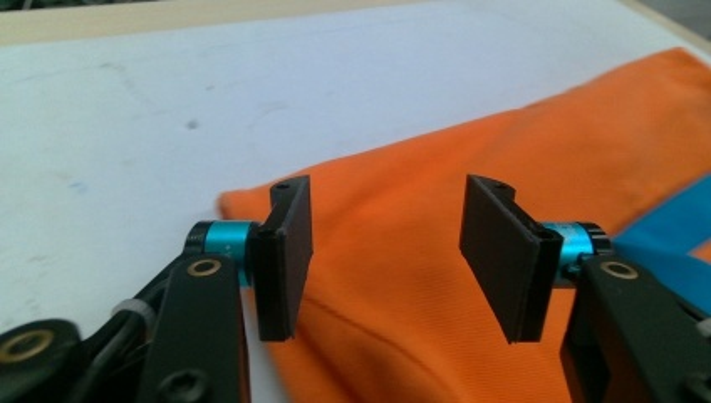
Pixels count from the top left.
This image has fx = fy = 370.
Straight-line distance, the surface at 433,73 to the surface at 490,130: 6.5 centimetres.
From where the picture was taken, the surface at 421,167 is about 20.0 centimetres away.
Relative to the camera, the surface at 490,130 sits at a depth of 23.4 centimetres.
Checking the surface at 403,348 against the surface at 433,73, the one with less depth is the surface at 403,348.
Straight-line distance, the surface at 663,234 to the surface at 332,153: 18.6 centimetres.
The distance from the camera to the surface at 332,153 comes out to 19.9 centimetres.
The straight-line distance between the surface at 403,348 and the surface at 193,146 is 13.9 centimetres.
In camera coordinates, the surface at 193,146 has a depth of 18.4 centimetres.
